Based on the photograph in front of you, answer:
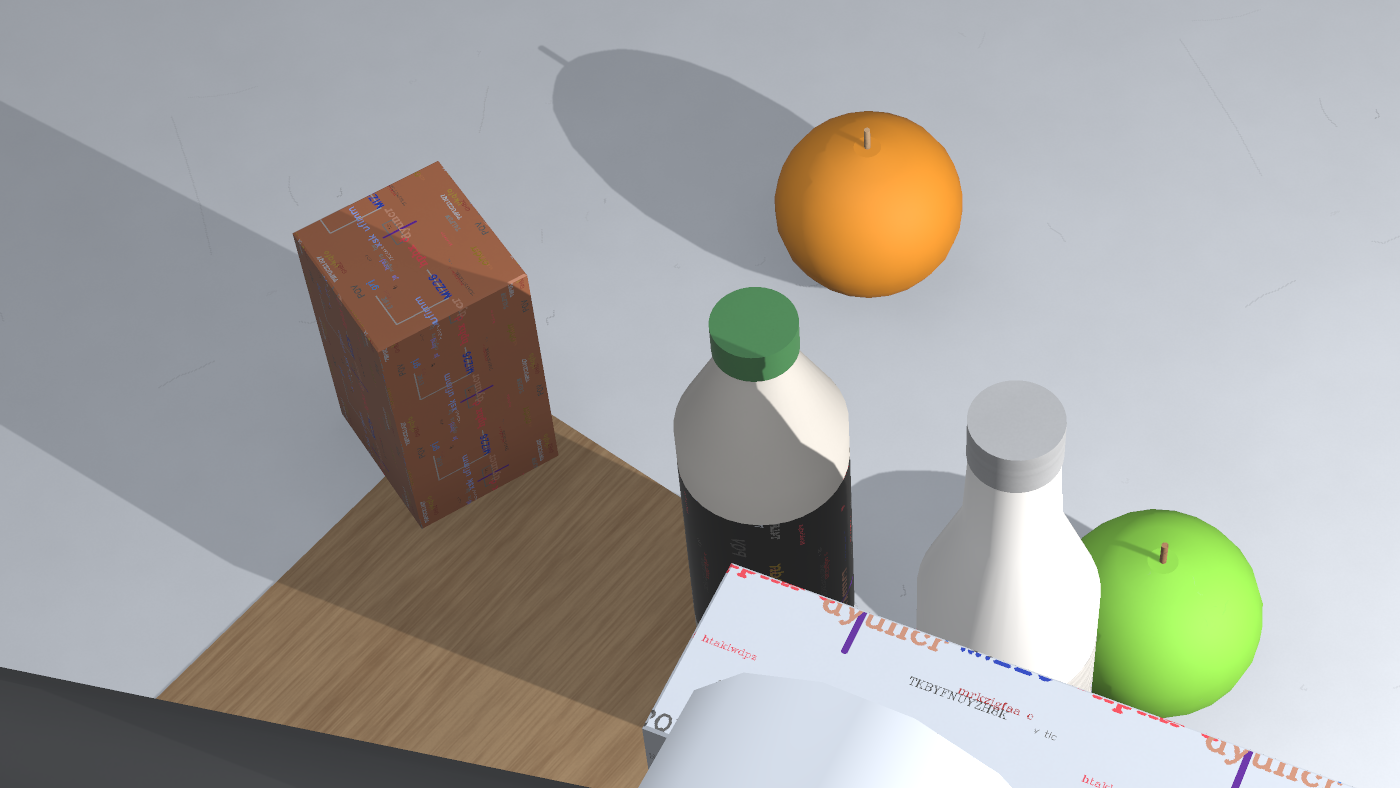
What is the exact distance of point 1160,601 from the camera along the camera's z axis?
1005 millimetres

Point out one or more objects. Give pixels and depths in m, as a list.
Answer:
- box (429, 342): 1.044 m

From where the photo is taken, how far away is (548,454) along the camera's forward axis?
3.729 feet

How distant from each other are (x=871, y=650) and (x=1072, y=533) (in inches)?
8.37

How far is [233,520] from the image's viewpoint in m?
1.133

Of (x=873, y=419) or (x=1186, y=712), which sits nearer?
(x=1186, y=712)

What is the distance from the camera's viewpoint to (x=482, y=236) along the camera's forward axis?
1060 mm

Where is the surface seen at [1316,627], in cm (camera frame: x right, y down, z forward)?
(23.3, 8.8, 107.4)

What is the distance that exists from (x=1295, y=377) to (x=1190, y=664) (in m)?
0.184

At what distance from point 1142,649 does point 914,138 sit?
0.814 feet

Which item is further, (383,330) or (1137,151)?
(1137,151)

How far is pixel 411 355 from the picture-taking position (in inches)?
41.07

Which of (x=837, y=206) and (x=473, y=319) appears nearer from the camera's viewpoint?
(x=473, y=319)

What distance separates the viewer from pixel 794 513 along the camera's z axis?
98.0 centimetres

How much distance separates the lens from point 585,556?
1.112m

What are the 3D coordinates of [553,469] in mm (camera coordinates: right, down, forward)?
(-59, 30, 1138)

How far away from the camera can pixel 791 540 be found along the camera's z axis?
39.06 inches

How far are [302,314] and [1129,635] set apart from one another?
1.277 feet
